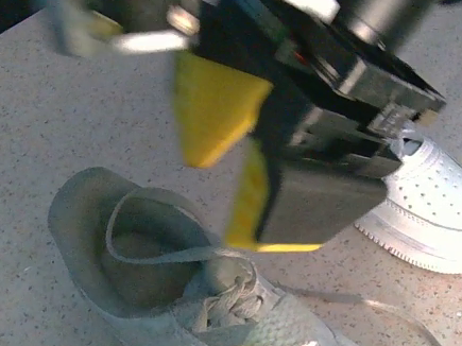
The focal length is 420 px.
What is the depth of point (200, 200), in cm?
35.5
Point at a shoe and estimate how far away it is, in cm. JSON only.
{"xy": [438, 221], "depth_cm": 28.0}
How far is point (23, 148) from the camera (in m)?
0.39
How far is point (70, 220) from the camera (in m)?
0.22
